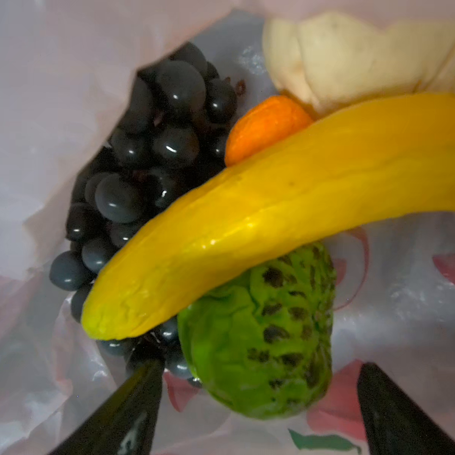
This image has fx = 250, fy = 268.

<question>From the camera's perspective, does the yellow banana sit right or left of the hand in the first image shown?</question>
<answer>right</answer>
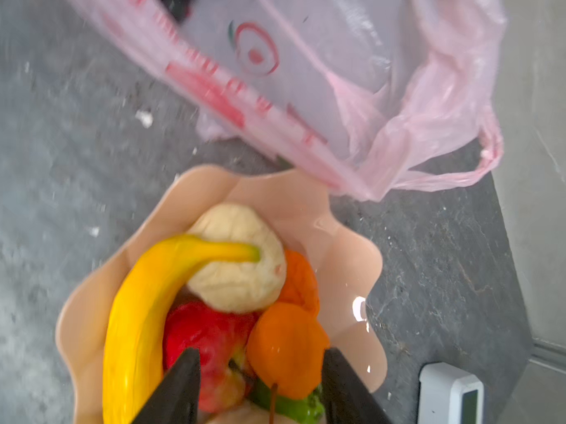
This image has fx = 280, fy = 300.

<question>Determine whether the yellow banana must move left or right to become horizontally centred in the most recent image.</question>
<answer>right</answer>
